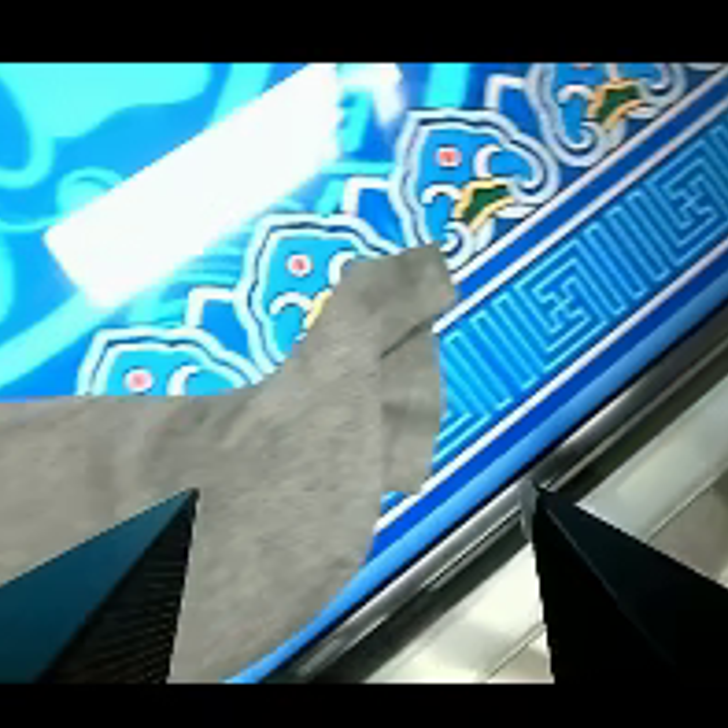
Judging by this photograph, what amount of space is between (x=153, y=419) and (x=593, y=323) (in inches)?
8.84

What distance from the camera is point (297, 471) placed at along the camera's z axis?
420mm

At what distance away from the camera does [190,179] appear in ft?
1.381

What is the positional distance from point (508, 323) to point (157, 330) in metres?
0.172

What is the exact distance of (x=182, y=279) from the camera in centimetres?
41.6

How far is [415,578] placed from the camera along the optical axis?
0.430 m

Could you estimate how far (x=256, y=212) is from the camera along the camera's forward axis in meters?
0.427

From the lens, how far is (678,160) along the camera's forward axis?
47.4 centimetres

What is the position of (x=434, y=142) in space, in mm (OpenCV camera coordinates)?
(35, -111, 448)

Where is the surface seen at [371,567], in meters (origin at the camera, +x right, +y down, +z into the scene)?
(0.004, 0.098, 0.426)

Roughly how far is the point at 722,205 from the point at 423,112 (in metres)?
0.168

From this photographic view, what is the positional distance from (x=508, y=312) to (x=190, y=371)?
0.160 m

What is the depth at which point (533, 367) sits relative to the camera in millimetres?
449

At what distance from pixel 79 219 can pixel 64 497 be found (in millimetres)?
127

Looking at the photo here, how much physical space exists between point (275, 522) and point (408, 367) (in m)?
0.099

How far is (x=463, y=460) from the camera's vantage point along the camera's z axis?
0.439m

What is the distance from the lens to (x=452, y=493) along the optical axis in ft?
1.432

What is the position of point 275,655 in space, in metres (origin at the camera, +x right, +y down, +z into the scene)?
(-0.042, 0.137, 0.413)
